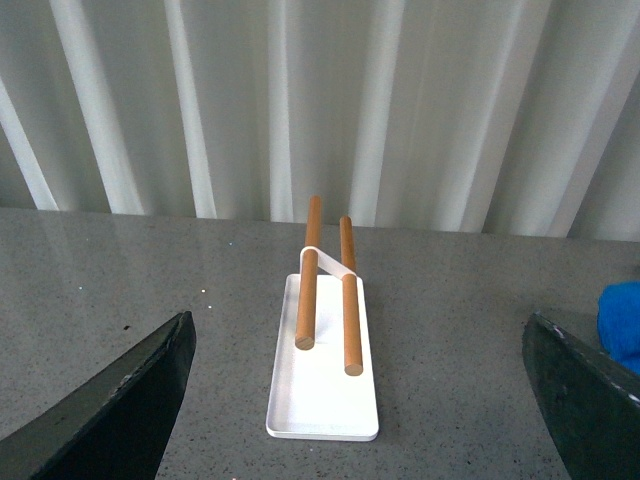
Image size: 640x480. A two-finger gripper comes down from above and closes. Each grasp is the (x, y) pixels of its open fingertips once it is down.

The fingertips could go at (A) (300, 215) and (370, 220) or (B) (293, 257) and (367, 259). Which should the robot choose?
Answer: B

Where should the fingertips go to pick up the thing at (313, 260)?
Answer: [[293, 263], [368, 265]]

